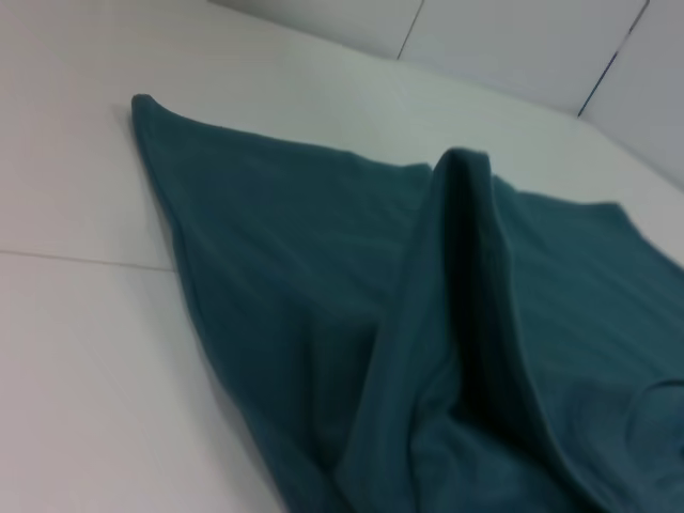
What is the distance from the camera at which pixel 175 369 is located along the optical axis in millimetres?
282

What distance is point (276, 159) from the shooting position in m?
0.490

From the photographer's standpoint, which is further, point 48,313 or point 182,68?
point 182,68

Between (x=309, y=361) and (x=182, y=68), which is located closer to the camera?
(x=309, y=361)

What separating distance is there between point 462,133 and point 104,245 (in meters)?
0.524

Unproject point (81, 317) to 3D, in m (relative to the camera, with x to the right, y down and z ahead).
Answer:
(-0.111, 0.025, 0.286)

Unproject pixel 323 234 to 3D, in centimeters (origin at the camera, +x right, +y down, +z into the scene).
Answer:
(-0.8, -1.7, 42.1)

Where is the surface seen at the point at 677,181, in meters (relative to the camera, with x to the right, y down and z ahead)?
(0.511, -0.120, 0.984)

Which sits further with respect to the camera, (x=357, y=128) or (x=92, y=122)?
(x=357, y=128)

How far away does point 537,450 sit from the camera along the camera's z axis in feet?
0.926

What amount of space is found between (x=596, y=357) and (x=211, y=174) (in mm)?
275

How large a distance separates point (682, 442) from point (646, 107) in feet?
2.635

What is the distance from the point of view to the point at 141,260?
0.336 metres

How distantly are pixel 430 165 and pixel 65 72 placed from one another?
0.329 meters

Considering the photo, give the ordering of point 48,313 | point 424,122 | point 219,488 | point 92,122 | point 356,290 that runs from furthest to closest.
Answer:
point 424,122 > point 92,122 > point 356,290 > point 48,313 > point 219,488

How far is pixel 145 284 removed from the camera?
32.1cm

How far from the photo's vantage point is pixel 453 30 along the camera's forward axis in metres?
0.956

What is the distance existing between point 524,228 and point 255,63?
328 millimetres

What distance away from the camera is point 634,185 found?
875 mm

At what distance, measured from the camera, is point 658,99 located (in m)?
1.016

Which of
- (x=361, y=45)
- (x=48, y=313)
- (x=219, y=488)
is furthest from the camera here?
(x=361, y=45)

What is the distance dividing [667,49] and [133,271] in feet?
3.193

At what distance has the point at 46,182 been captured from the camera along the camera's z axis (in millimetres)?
362
